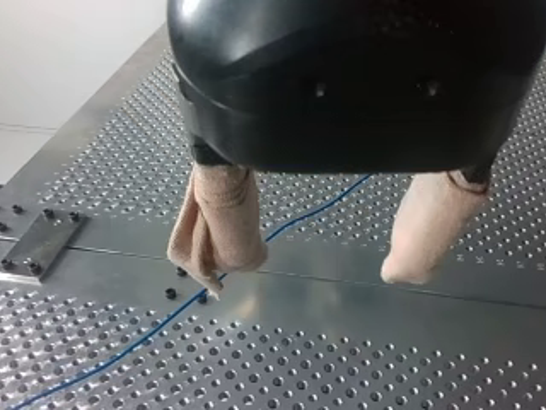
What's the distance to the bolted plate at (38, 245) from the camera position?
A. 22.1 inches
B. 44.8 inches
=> A. 22.1 inches
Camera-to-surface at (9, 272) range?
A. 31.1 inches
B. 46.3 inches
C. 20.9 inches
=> C. 20.9 inches
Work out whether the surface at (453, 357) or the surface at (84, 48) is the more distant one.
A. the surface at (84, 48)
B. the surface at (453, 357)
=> A. the surface at (84, 48)
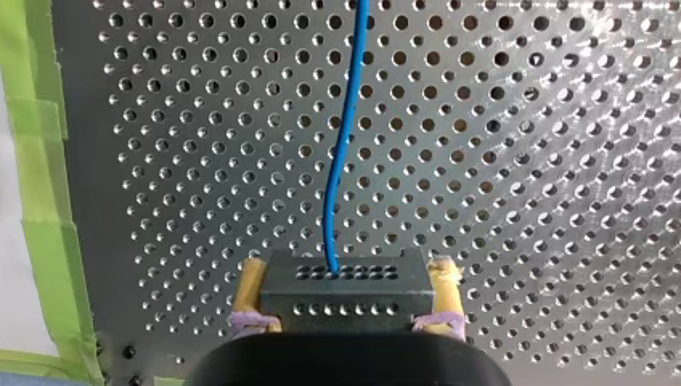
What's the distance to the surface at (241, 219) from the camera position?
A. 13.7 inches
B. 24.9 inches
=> A. 13.7 inches
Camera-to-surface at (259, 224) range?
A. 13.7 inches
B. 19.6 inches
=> A. 13.7 inches
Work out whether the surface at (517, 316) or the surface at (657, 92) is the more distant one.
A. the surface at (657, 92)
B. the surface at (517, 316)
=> B. the surface at (517, 316)
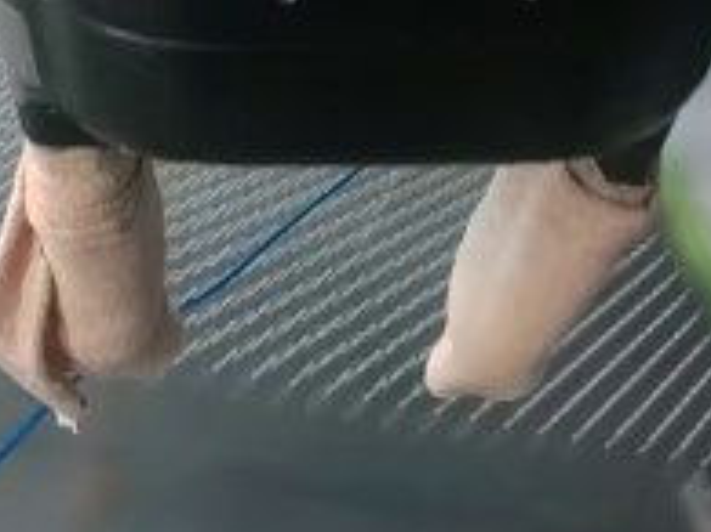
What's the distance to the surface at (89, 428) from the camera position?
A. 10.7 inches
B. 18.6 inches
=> B. 18.6 inches
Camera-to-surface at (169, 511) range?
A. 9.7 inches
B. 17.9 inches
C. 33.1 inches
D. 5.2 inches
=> B. 17.9 inches
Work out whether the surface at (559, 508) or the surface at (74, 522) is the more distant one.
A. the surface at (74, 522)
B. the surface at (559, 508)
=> B. the surface at (559, 508)
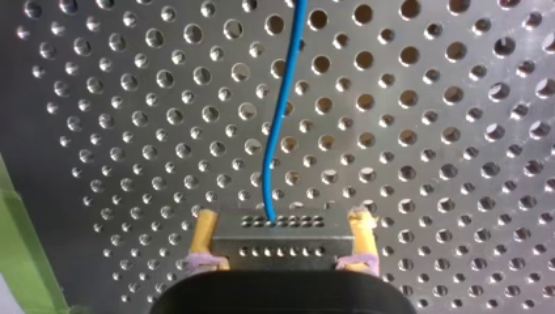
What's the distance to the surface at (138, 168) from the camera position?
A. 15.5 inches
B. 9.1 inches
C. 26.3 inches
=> B. 9.1 inches
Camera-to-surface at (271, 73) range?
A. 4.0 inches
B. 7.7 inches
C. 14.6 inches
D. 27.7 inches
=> B. 7.7 inches
